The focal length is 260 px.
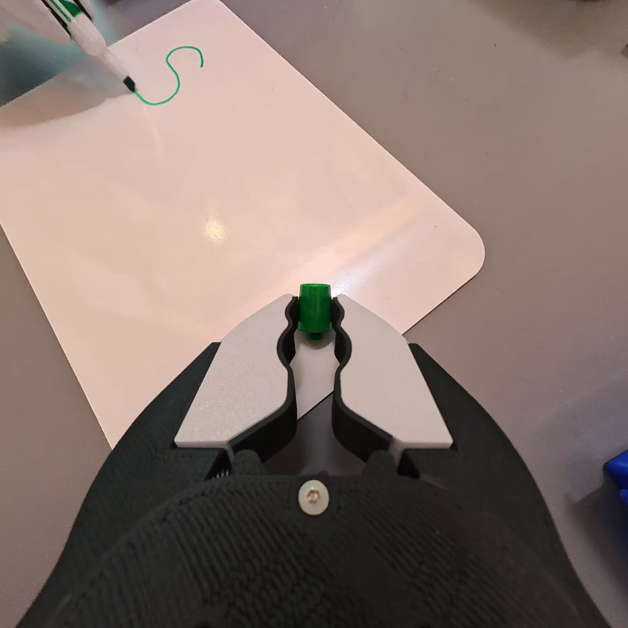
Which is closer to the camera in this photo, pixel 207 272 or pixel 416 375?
pixel 416 375

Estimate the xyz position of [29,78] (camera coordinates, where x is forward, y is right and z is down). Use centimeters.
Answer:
(21.2, -23.0, -19.0)

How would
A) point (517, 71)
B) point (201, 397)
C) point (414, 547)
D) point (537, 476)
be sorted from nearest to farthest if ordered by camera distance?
point (414, 547)
point (201, 397)
point (537, 476)
point (517, 71)

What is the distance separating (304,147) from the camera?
17.9 cm

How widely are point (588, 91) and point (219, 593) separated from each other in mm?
309

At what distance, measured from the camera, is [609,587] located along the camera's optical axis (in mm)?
111

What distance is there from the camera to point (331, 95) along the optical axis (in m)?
0.19

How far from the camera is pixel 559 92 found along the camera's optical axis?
0.18 metres

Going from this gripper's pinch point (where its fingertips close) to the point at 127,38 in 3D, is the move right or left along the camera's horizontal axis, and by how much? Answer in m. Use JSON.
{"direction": "left", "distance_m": 0.154}

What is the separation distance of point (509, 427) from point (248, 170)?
21.2cm

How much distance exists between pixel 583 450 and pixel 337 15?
0.33 meters

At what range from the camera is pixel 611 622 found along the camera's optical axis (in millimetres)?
108

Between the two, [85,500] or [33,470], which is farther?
[33,470]

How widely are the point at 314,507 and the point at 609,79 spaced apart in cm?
30.9

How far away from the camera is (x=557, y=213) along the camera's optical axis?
156 mm

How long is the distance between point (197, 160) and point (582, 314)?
250 millimetres

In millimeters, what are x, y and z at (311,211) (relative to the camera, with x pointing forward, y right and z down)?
(166, -2, -65)

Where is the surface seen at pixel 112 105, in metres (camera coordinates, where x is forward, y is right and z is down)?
(0.199, -0.153, -0.158)

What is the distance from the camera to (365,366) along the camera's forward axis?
3.34 inches

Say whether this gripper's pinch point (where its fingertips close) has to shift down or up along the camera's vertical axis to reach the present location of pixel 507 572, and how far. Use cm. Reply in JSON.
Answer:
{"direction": "down", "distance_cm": 4.8}

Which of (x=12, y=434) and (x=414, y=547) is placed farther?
(x=12, y=434)

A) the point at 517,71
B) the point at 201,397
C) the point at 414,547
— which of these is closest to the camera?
the point at 414,547

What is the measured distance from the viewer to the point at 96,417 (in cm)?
14.1

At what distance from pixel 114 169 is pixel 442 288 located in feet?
0.76

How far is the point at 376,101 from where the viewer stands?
18.6cm

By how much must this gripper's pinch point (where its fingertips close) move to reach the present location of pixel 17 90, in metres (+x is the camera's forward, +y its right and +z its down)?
(0.065, -0.236, -0.170)

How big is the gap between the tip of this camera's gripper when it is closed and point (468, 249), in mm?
94
